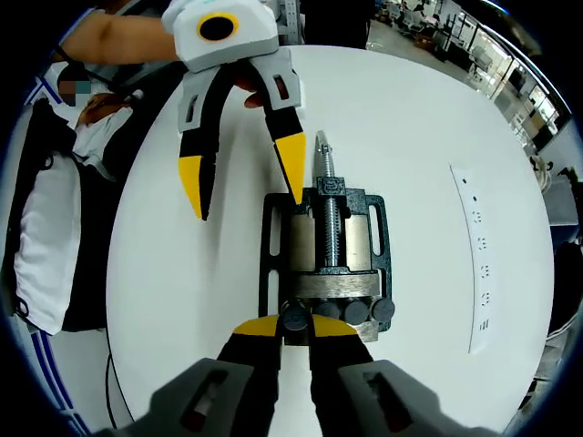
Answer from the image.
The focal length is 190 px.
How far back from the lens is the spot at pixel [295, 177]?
Close to 13.0 centimetres.
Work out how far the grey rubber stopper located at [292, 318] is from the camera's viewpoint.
I'd estimate 10.2 centimetres.
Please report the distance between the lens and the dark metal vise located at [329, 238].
Somewhere near 16.6 centimetres.
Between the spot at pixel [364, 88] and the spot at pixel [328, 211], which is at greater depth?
The spot at pixel [364, 88] is further away.
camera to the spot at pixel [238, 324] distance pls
I'd say 17.9 centimetres.
